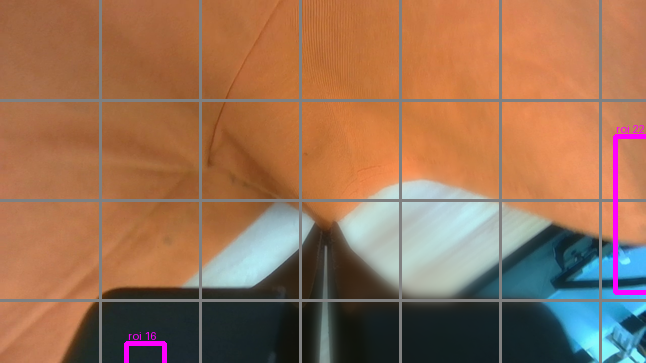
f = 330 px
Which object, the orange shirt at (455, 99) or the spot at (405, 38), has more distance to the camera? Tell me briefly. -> Farther: the orange shirt at (455, 99)
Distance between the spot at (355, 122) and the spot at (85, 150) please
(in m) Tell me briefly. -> Close to 0.095 m.
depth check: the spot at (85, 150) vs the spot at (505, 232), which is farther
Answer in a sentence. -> I think the spot at (505, 232).
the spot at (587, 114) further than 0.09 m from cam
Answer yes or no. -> yes
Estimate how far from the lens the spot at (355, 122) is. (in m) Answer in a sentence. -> It's roughly 0.138 m from the lens.
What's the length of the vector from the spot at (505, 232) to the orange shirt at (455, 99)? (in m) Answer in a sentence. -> That's roughly 0.140 m.
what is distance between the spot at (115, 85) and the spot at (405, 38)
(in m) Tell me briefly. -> Looks like 0.100 m.
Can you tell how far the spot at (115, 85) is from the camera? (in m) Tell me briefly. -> Somewhere near 0.091 m.
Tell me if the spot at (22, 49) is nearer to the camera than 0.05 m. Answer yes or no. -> no
